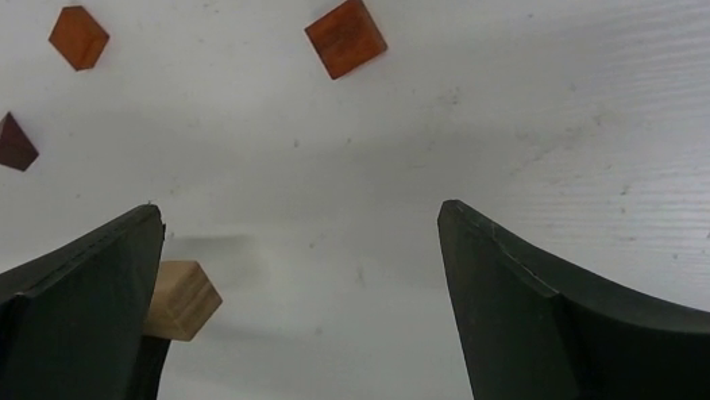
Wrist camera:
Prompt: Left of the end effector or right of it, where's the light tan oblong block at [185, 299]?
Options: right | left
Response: left

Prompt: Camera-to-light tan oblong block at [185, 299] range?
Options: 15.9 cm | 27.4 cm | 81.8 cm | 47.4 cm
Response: 27.4 cm

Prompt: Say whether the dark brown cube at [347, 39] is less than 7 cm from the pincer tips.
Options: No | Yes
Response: No

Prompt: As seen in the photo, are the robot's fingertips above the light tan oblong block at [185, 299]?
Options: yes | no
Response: yes

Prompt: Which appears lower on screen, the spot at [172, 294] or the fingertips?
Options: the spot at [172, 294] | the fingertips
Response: the spot at [172, 294]

